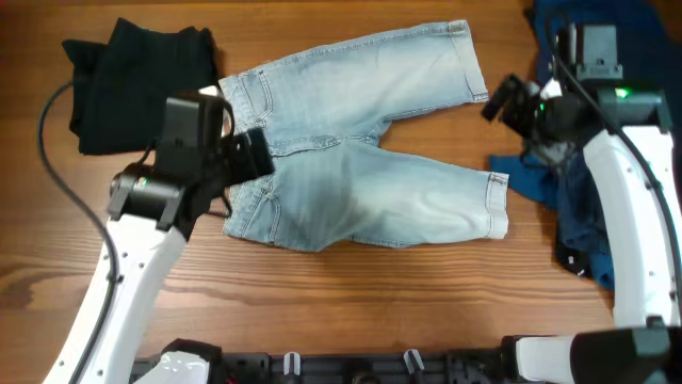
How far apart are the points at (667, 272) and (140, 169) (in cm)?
48.9
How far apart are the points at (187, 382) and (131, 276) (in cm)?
24.8
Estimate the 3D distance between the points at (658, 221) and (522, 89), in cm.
27.4
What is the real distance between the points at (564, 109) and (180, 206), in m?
0.40
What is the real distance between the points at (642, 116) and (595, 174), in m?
0.07
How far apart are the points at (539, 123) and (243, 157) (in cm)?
38.0
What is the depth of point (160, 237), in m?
0.45
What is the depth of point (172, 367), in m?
0.62
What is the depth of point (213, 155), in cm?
59.3
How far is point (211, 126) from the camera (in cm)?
53.8
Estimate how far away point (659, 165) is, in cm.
44.3
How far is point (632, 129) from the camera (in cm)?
45.6
